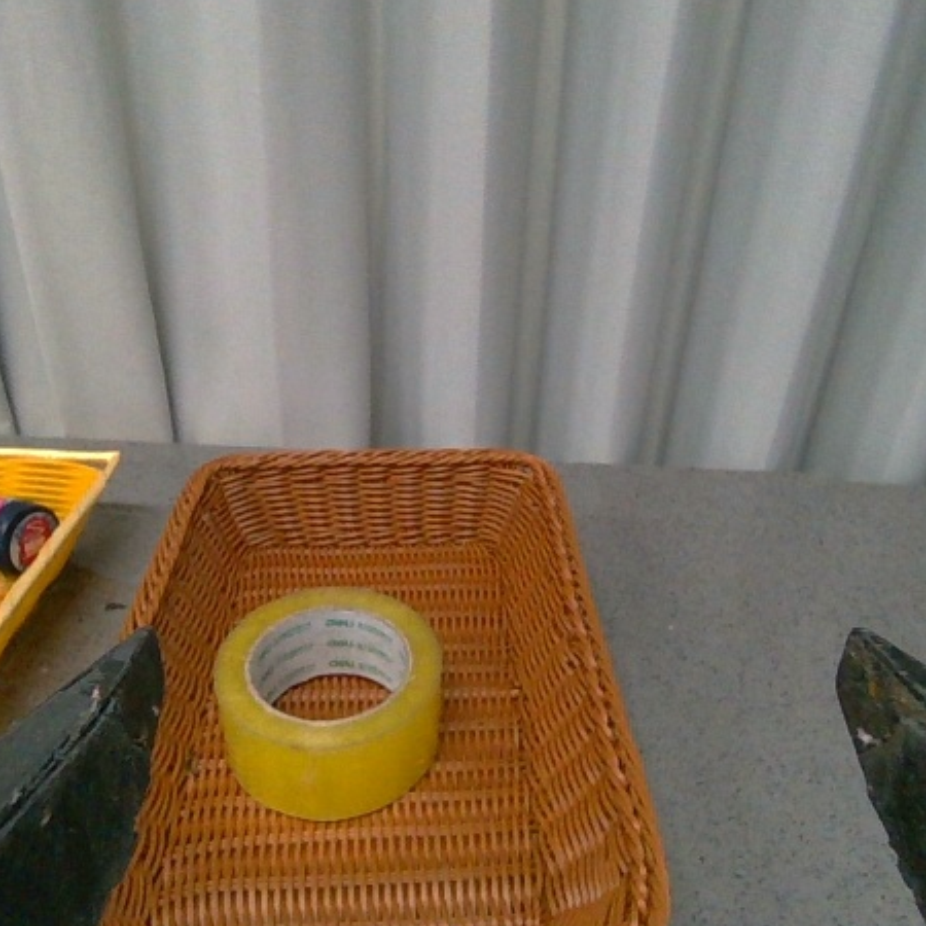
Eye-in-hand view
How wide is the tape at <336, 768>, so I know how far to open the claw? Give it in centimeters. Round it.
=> roughly 10 centimetres
